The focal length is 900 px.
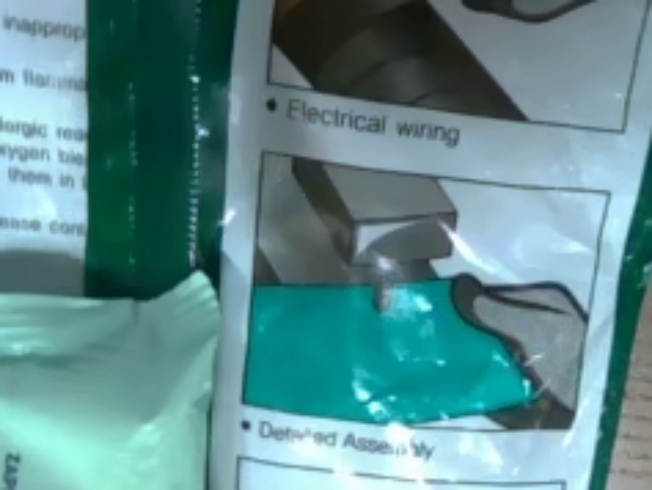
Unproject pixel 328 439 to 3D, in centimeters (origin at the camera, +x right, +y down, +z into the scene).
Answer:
(0.1, 2.9, 13.7)

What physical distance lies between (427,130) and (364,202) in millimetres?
13

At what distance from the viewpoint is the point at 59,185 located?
13.7cm

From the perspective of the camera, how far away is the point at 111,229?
137 mm

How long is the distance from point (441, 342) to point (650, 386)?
0.135ft

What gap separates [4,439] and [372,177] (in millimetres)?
57

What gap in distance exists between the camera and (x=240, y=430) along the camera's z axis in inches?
5.43

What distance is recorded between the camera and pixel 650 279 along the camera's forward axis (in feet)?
0.46

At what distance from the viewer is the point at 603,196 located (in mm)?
127

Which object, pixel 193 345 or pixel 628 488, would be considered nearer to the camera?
pixel 193 345

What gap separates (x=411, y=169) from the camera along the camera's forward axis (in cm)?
12.5

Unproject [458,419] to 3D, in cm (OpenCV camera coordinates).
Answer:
(2.0, 2.7, 13.5)

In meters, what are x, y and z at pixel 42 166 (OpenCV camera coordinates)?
(-0.038, -0.011, 0.137)

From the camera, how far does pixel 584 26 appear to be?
0.12 meters

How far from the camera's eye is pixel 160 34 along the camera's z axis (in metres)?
0.13

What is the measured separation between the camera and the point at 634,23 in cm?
12.1

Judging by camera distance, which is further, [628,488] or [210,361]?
[628,488]

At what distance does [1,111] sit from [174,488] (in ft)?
0.18

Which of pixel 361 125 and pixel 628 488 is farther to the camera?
pixel 628 488
